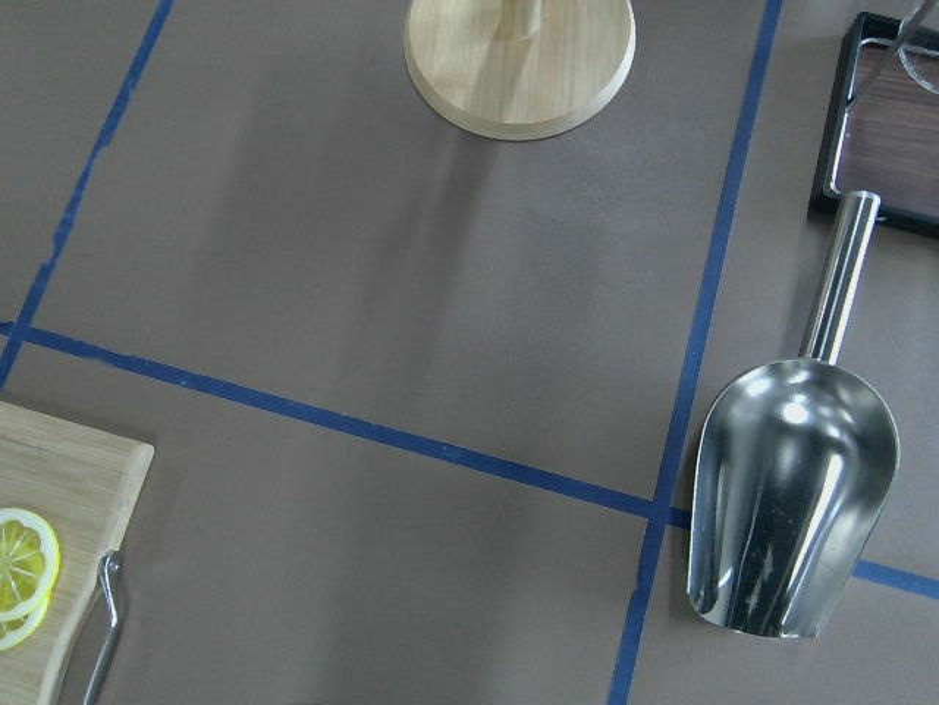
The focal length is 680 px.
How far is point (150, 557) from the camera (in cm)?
38.5
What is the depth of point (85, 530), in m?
0.374
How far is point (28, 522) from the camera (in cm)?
37.0
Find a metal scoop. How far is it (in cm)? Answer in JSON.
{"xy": [800, 447], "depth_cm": 35.5}
